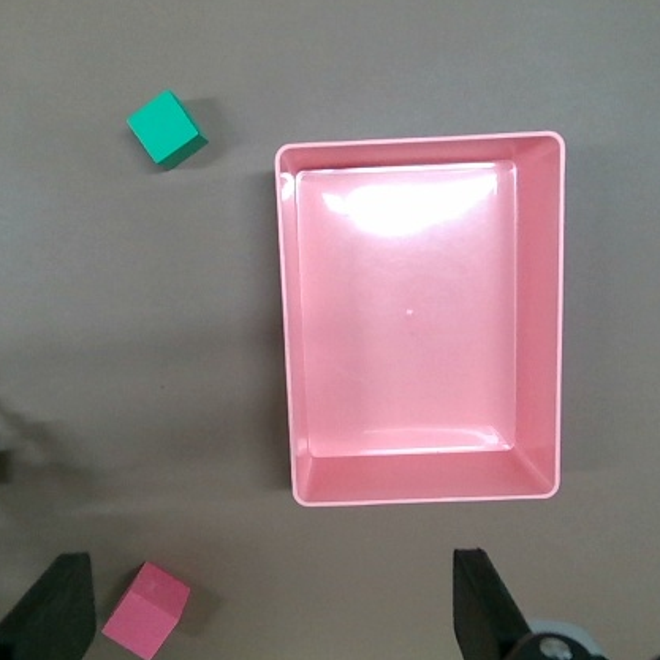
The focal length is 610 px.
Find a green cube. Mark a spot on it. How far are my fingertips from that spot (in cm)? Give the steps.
Where the fingertips would meet: at (273, 559), depth ≈ 16.4 cm
Green cube: at (163, 127), depth ≈ 55.6 cm
Ahead = object depth - fingertip depth = 55.6 - 16.4 = 39.2 cm
Right of the fingertips ≈ -12.6 cm
Down from the fingertips ≈ -25.0 cm
Straight-line distance = √(ahead² + right² + down²) = √(39.2² + (-12.6)² + (-25.0)²) = 48.2 cm
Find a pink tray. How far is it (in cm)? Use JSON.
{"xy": [421, 246], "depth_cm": 61.6}
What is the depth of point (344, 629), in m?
0.690
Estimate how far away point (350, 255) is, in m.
0.620
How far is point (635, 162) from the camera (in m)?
0.594
